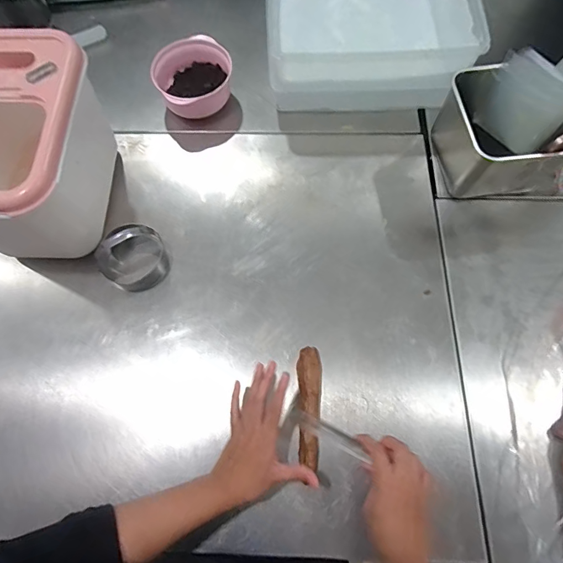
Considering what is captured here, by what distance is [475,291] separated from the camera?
638 mm

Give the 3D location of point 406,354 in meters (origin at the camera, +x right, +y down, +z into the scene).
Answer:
(0.186, 0.109, 0.604)

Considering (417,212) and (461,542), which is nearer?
(461,542)

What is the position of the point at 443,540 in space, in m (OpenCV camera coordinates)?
(0.209, 0.333, 0.529)

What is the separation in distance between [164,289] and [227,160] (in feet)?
0.877

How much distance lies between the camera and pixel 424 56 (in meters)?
0.676

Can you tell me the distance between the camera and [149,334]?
0.607 m

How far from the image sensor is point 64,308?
61.8 centimetres

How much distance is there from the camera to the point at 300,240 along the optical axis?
66.7 cm

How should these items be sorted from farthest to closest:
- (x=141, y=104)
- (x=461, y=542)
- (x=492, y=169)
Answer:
1. (x=141, y=104)
2. (x=492, y=169)
3. (x=461, y=542)

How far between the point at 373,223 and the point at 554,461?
413mm

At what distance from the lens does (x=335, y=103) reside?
74.1 centimetres

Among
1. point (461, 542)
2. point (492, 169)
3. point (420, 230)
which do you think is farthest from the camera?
point (420, 230)

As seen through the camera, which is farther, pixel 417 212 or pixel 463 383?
pixel 417 212

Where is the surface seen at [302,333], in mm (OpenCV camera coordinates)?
(31, 80, 612)

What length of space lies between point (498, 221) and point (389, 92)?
0.984 ft

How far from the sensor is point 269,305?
2.050 feet

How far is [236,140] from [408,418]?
0.552 meters

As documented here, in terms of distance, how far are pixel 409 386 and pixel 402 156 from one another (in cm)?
40.1

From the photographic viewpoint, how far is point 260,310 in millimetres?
623

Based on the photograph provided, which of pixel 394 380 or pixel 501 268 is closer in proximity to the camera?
pixel 394 380

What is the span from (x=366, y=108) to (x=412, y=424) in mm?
559

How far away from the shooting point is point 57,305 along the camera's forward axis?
62.0cm
